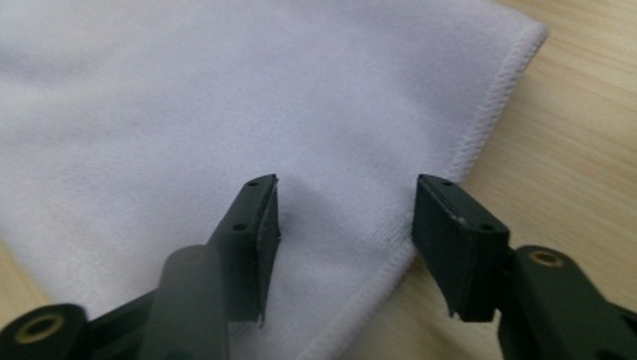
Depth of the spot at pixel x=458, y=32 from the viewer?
About 13.9 cm.
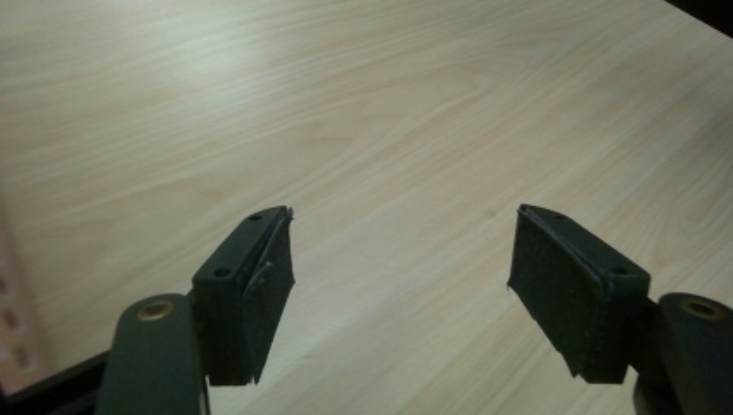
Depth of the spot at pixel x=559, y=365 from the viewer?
About 17.6 cm.
